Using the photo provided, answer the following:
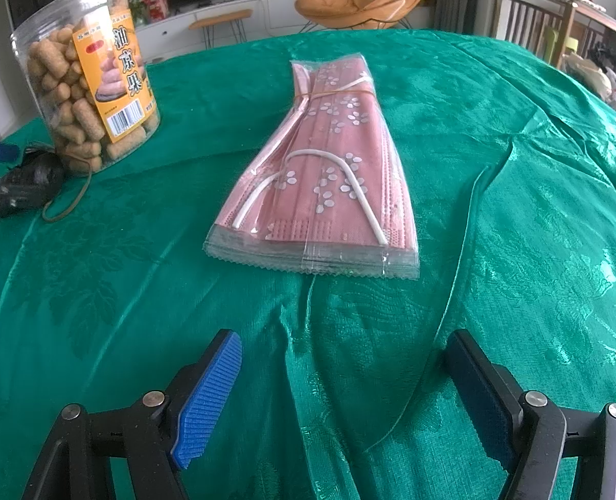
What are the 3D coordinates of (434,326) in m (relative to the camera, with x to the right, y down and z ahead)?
(0.051, 0.031, 0.118)

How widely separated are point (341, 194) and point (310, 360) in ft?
0.242

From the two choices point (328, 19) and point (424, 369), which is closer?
point (424, 369)

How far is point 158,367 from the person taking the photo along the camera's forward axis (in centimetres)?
11.8

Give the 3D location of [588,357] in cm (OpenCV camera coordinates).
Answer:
(12.5, 5.0, 9.4)

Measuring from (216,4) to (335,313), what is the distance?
291.7 centimetres

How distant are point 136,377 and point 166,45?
2.965 metres

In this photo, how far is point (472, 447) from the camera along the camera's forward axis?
0.280ft

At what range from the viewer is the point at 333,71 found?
0.693ft

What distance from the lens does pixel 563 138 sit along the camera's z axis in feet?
0.643

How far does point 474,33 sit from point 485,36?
11.3 centimetres

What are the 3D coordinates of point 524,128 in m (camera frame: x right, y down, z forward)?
(0.181, -0.105, 0.207)

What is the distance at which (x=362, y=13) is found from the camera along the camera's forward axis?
4.259 ft

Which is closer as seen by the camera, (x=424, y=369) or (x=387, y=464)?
(x=387, y=464)

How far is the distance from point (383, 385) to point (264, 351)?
4.8 centimetres

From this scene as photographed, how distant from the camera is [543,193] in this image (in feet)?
0.520

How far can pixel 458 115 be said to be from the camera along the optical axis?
0.221 metres

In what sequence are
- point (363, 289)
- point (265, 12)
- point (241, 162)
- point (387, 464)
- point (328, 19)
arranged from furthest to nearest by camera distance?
point (265, 12)
point (328, 19)
point (241, 162)
point (363, 289)
point (387, 464)

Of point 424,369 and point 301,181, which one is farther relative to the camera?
point 301,181

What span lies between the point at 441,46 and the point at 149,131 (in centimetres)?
39.7

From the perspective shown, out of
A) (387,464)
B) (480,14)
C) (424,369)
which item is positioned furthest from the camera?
(480,14)

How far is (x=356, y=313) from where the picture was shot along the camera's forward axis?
4.97 inches

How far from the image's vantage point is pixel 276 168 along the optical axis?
163 mm
